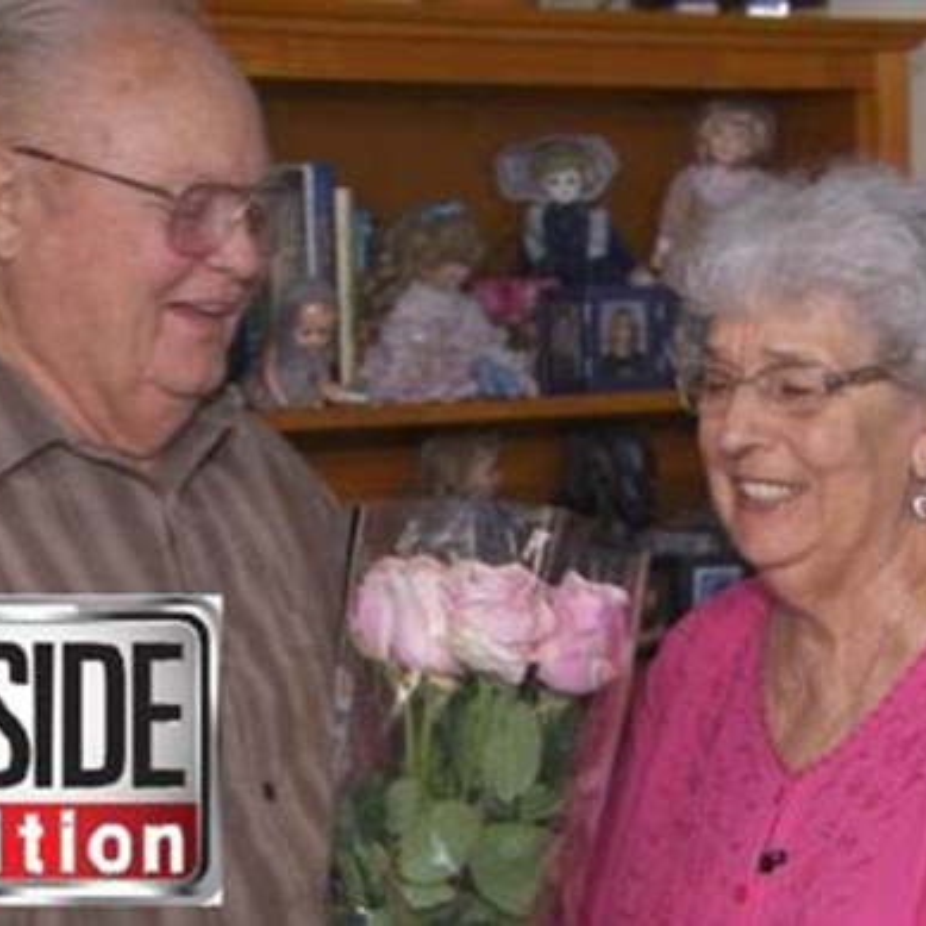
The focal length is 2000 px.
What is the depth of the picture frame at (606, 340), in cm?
232.4
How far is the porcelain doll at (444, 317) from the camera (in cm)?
222.3
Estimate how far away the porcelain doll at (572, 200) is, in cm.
238.5
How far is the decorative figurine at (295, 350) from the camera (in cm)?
208.6
